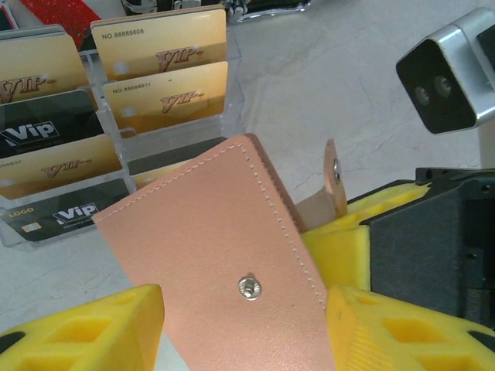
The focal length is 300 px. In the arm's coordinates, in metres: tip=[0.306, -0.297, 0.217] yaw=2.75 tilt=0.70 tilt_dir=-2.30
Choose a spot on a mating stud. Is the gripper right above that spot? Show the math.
Mating stud: pixel (249, 287)
Going straight down, the gripper lands at: (230, 292)
Gap right in the picture: about 0.006 m
Gap up in the picture: about 0.001 m
Picture right, in the arm's axes = (cos(yaw), sin(yaw)) = (cos(2.75), sin(2.75)) = (-0.924, 0.382)
Picture up, in the arm's axes = (-sin(yaw), cos(yaw)) = (-0.382, -0.924)
Move = gap right * picture right + gap up * picture up = 0.006 * (-0.924, 0.382) + 0.001 * (-0.382, -0.924) = (-0.006, 0.001) m
Goal = tip + move = (0.306, -0.297) + (-0.006, 0.001) = (0.300, -0.296) m
Length of the move = sqrt((-0.006)^2 + 0.001^2) = 0.006 m
Lined up (within 0.02 m)? 0.006 < 0.02, so yes
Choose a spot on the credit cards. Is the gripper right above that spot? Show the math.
Credit cards: pixel (166, 59)
Going straight down, the gripper lands at: (230, 292)
Gap right in the picture: about -0.027 m
Gap up in the picture: about 0.145 m
Picture right, in the arm's axes = (cos(yaw), sin(yaw)) = (cos(2.75), sin(2.75)) = (-0.924, 0.382)
Picture up, in the arm's axes = (-sin(yaw), cos(yaw)) = (-0.382, -0.924)
Move = gap right * picture right + gap up * picture up = -0.027 * (-0.924, 0.382) + 0.145 * (-0.382, -0.924) = (-0.030, -0.144) m
Goal = tip + move = (0.306, -0.297) + (-0.030, -0.144) = (0.276, -0.441) m
Length of the move = sqrt((-0.030)^2 + (-0.144)^2) = 0.147 m
Lined up (within 0.02 m)? 0.147 >= 0.02, so no
